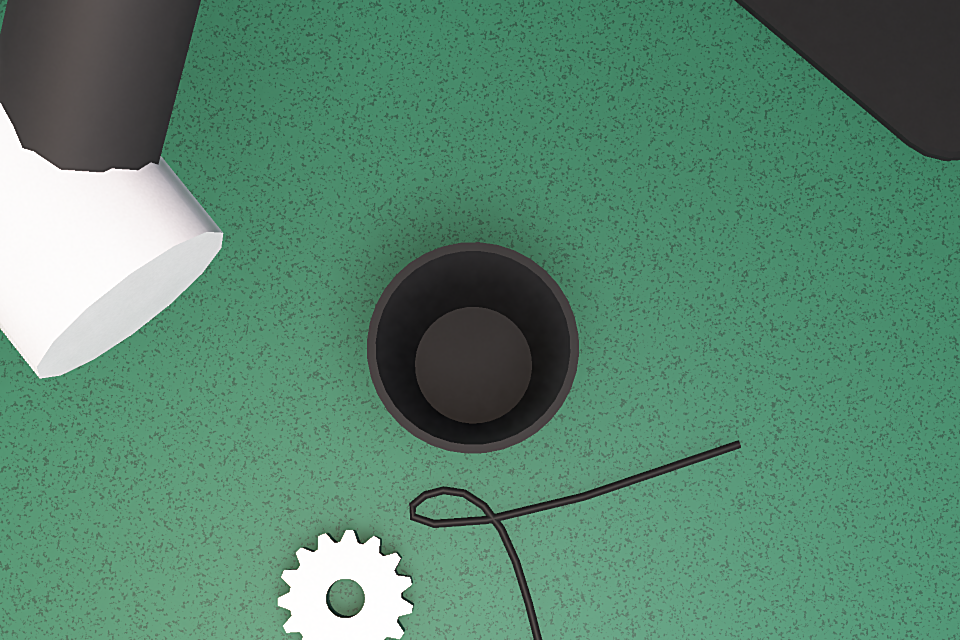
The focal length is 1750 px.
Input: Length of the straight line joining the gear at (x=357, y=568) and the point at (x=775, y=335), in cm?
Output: ~18.1cm.
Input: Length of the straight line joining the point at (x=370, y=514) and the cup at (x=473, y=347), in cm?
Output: ~7.4cm.
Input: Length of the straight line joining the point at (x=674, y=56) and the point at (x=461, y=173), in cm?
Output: ~9.5cm.
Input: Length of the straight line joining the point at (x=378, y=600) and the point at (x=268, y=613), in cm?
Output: ~4.6cm.
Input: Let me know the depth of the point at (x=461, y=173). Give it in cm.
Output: ~67.4cm.
